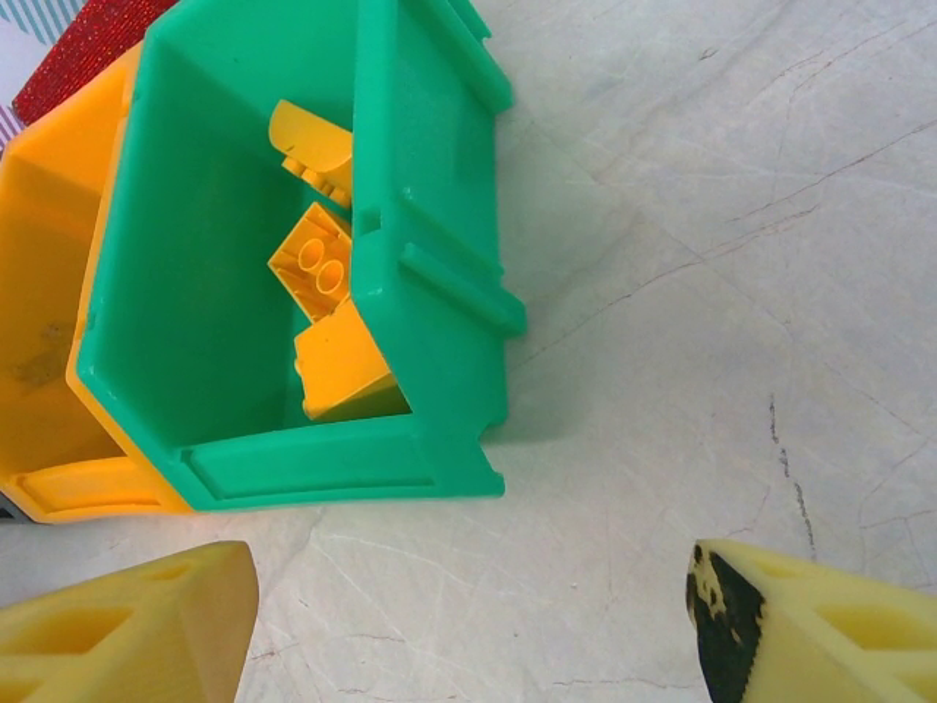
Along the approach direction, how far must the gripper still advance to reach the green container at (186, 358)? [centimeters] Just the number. 11.0
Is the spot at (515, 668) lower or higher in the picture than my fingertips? lower
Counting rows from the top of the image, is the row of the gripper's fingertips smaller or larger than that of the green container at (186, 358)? larger
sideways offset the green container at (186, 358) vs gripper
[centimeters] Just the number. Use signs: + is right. -9.8
